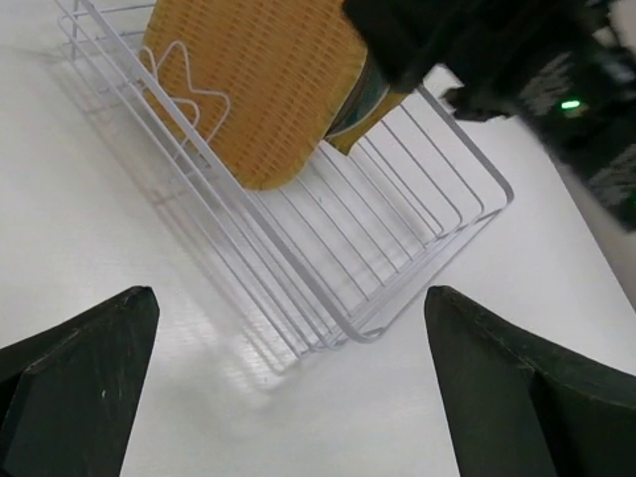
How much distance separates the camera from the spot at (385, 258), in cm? Its depth is about 56.6 centimetres.
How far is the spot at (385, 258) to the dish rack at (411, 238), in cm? They're about 5.6 centimetres apart.
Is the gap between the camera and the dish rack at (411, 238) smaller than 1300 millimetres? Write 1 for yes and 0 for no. 1
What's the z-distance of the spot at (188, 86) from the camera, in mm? The spot at (188, 86) sits about 456 millimetres away.
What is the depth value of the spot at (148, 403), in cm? It's roughly 36.7 centimetres from the lens.
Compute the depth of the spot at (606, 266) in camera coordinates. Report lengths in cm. The camera is 81.6 centimetres from the spot at (606, 266).
